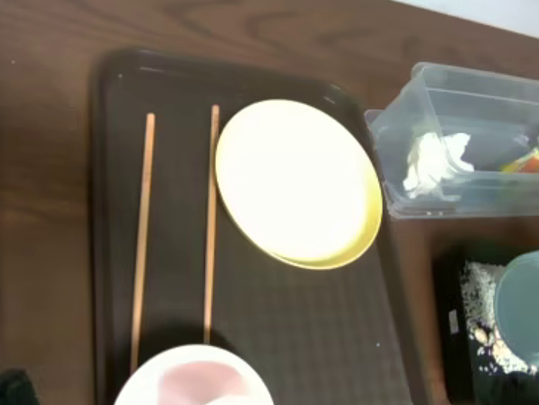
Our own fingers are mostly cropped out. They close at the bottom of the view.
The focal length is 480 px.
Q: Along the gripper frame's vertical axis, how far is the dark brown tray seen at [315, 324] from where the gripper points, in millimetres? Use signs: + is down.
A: 203
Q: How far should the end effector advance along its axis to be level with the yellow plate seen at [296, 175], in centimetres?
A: 39.7
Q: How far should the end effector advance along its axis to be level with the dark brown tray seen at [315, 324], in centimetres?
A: 29.0
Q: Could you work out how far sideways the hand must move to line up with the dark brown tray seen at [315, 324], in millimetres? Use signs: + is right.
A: 49
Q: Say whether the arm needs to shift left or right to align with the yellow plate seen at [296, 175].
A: right
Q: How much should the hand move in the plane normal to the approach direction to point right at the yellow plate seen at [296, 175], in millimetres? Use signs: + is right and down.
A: (35, 96)
